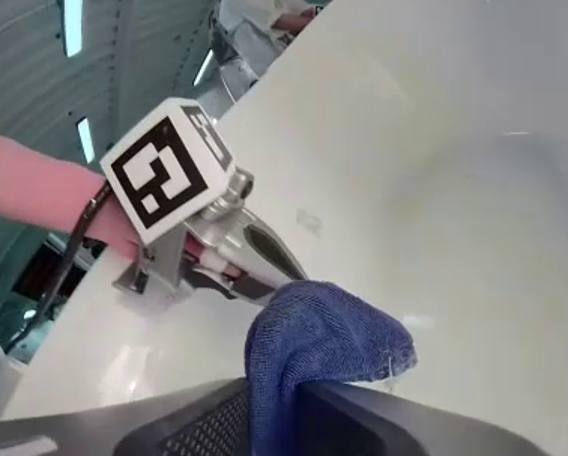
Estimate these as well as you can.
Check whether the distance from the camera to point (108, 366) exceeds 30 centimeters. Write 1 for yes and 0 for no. 0
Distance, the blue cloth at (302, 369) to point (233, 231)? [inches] 4.2
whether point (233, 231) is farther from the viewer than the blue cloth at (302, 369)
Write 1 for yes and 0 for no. 1
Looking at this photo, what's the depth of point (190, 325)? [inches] 9.4
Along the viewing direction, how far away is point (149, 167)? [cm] 12.8
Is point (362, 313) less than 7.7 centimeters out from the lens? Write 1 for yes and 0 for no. 0
